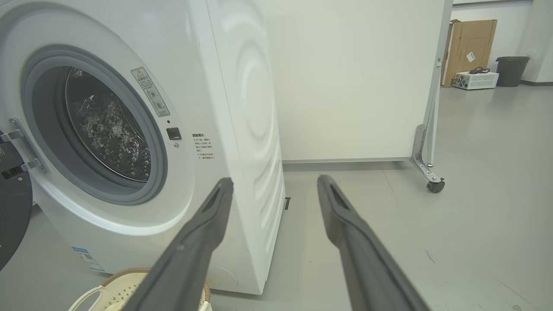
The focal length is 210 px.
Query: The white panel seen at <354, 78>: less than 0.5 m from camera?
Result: No.
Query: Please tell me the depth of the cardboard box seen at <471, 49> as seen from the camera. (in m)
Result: 2.363 m.
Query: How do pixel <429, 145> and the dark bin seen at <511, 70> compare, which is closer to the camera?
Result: Pixel <429, 145>.
